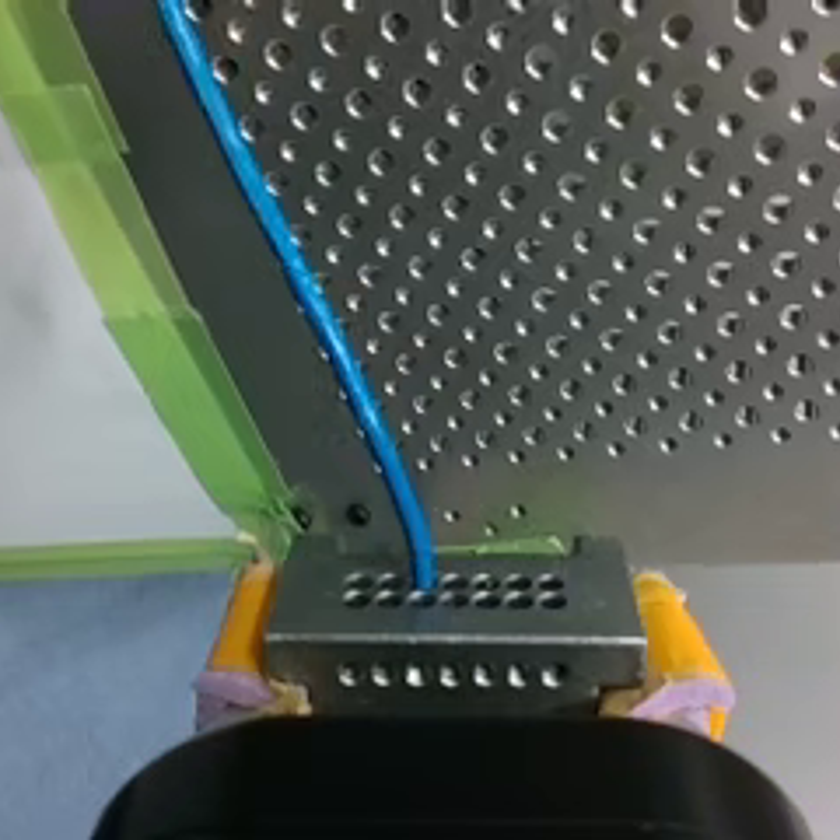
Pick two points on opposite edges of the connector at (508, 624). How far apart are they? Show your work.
Actual size ≈ 4.0 cm
Edge pixels: (267, 624), (642, 624)
Apparent size = 642 - 267 = 375 px
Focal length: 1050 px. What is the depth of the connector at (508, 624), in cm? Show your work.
Depth = focal length × actual size / apparent size = 1050 × 4.0 / 375 = 11.2 cm
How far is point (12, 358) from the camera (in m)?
0.458
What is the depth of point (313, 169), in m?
0.355
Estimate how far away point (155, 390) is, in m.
0.445
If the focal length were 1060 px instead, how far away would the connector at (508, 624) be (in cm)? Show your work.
Depth = focal length × actual size / apparent size = 1060 × 4.0 / 375 = 11.3 cm
